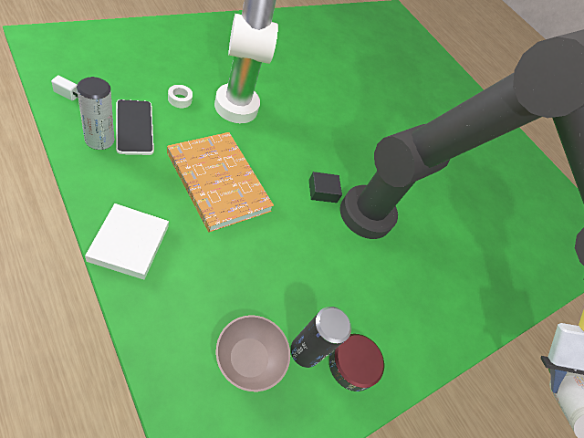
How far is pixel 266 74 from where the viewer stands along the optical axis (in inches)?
42.09

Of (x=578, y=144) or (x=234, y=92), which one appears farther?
(x=234, y=92)

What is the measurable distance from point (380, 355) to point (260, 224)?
1.027 feet

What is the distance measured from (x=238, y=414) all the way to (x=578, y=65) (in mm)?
609

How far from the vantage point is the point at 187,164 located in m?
0.82

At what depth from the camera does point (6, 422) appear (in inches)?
43.07

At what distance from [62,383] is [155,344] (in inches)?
28.75

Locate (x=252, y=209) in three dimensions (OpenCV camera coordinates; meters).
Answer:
(-0.074, -0.018, 0.810)

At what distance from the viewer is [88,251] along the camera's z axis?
67.5 centimetres

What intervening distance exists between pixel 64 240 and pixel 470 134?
50.33 inches

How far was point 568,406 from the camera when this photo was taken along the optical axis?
62.8 centimetres

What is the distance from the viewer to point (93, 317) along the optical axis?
1296 mm

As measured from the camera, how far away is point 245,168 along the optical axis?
859mm

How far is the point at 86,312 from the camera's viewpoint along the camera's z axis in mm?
1297

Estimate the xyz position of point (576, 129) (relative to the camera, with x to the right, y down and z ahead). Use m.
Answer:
(0.333, -0.106, 0.523)

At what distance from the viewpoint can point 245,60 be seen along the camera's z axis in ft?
2.75

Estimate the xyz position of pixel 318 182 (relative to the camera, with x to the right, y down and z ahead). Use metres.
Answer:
(0.054, -0.075, 0.882)

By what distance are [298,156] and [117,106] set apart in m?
0.39

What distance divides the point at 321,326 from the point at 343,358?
0.12m
